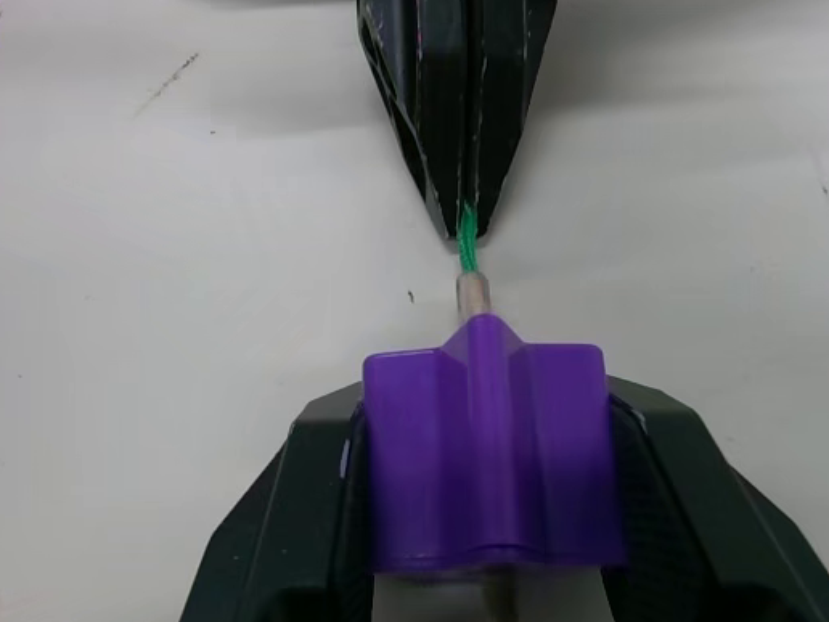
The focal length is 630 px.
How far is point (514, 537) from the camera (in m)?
0.07
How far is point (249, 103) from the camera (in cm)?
13.6
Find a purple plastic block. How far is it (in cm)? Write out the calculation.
Pixel: (489, 421)
Opposite edges: (485, 314), (499, 562)
Size in pixels = √((499 − 485)² + (562 − 314)²) = 248 px
Physical size ≈ 3.0 cm
Depth = focal length × physical size ÷ size in pixels = 630 × 3.0 ÷ 248 = 7.6 cm
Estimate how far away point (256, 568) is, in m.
0.06
